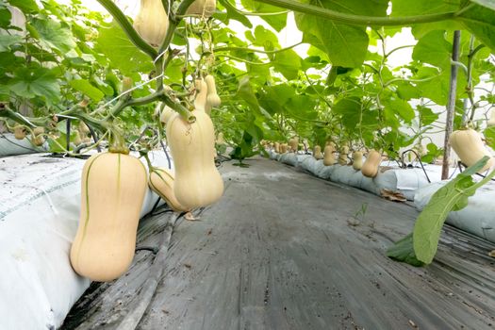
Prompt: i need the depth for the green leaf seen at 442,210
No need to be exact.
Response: 78 cm.

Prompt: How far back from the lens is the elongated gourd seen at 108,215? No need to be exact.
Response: 79 cm.

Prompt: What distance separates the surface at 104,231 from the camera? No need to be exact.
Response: 80 cm.

